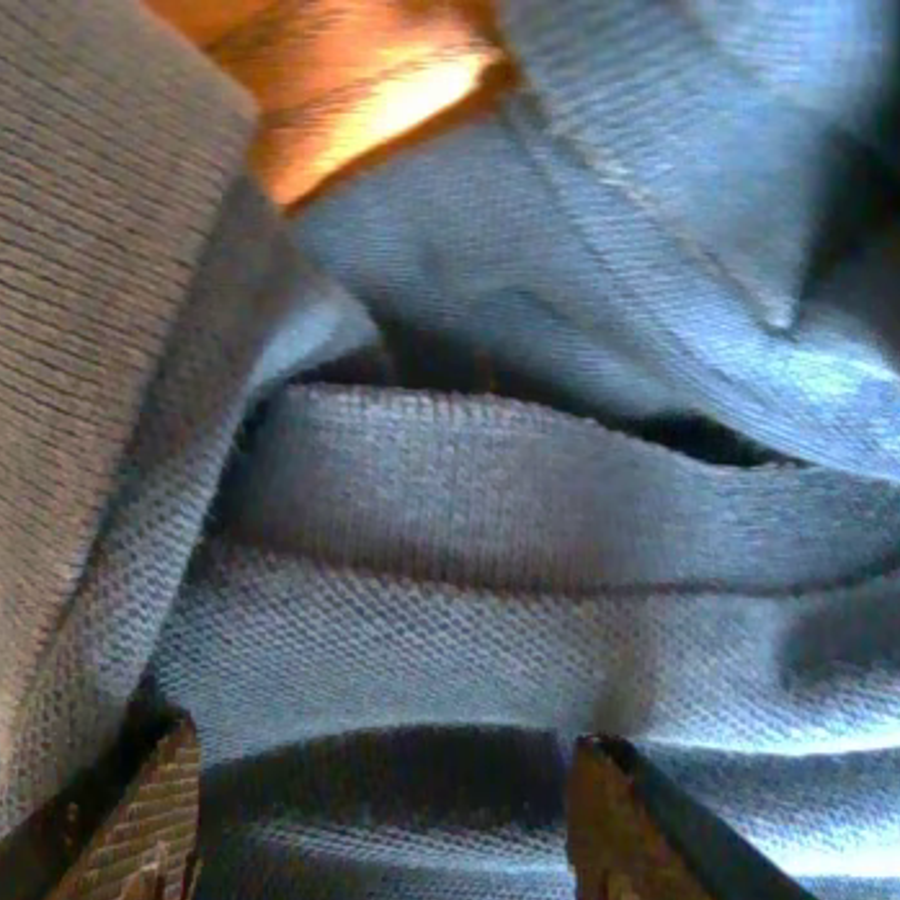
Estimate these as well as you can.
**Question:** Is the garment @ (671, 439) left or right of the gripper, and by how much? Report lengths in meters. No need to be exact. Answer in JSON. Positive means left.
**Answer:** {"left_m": -0.04}

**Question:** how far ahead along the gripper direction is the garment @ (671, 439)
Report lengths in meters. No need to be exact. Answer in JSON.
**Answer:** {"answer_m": 0.04}

